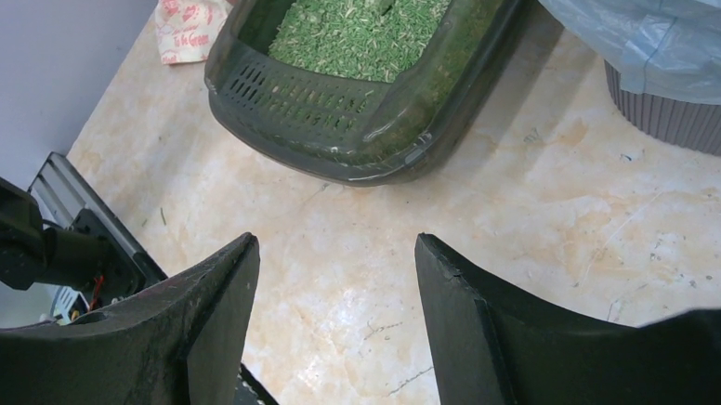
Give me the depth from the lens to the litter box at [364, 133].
25.0 centimetres.
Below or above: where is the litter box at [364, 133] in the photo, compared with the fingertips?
Above.
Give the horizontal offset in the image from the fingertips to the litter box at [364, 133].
Right: 1.4 centimetres.
